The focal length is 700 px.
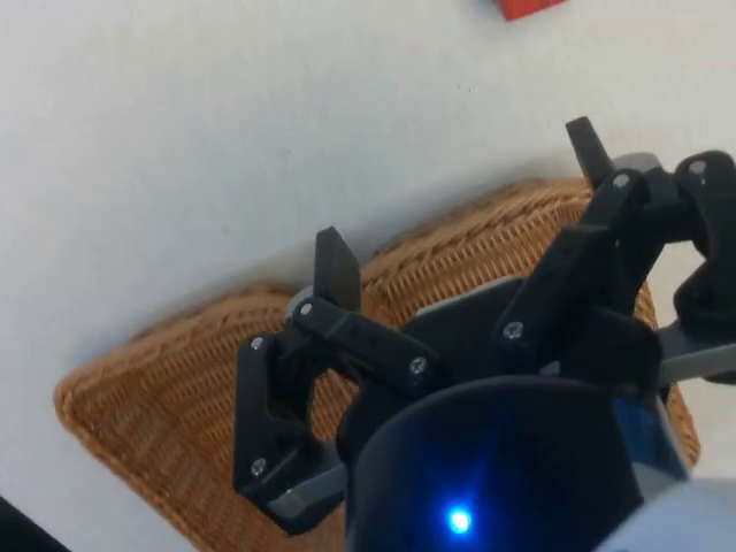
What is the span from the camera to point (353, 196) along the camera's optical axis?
1.506 feet

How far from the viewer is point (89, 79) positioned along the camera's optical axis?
41.2 centimetres

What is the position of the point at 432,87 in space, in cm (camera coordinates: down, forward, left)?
(-12.0, 41.8, -3.7)

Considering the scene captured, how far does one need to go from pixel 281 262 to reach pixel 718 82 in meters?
0.297

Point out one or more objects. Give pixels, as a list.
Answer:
- cube (529, 8)

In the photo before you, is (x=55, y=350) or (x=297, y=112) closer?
(x=297, y=112)

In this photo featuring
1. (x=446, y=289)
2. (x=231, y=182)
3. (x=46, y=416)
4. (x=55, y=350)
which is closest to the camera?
(x=231, y=182)

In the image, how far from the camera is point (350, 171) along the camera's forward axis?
44.9 centimetres

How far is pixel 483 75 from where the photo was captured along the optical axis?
41.4 centimetres

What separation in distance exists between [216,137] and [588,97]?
227mm

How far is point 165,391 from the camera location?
543 mm

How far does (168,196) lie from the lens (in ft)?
1.498

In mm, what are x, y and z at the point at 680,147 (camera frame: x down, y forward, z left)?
(-88, 443, -194)

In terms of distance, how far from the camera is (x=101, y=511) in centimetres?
64.3

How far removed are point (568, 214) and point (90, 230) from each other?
0.314 m

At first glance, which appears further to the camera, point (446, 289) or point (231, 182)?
point (446, 289)

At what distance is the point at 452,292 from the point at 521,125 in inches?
4.85

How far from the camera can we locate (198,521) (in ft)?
1.869
